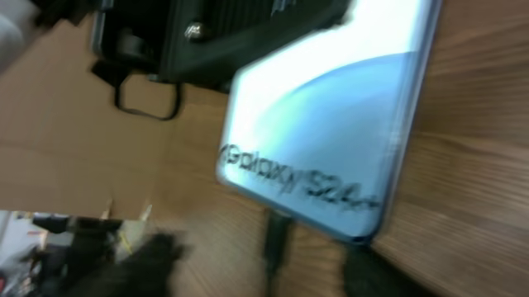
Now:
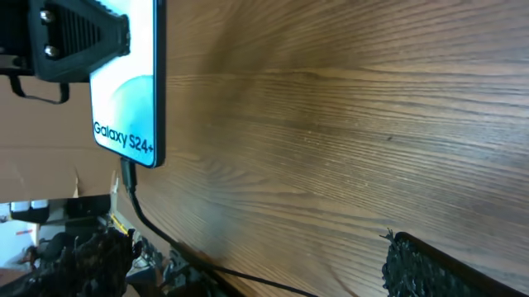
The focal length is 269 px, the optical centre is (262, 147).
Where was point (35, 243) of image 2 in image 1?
[42, 246]
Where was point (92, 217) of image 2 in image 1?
[102, 230]
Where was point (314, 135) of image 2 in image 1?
[450, 223]
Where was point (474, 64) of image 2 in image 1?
out of view
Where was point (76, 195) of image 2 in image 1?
[105, 217]
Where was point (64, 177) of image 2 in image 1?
[98, 195]
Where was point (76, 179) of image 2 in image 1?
[109, 201]
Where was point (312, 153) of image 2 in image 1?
[444, 245]
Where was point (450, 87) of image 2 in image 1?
out of view
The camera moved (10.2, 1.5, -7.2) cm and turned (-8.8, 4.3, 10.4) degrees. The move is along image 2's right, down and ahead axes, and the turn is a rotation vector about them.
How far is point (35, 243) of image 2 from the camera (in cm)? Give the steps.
In image 1: (42, 246)
Lens distortion: small
Without the rotation = (42, 246) rotated by (8.8, -4.3, -10.4) degrees = (38, 245)
Shift in x = 38 - 35 = 3 px, too small to triangulate
Depth ≈ 309.6 cm
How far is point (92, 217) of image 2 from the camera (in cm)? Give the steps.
In image 1: (102, 230)
Lens distortion: small
Without the rotation = (102, 230) rotated by (8.8, -4.3, -10.4) degrees = (96, 218)
Shift in x = 96 - 92 = 4 px, too small to triangulate
Depth ≈ 354.9 cm
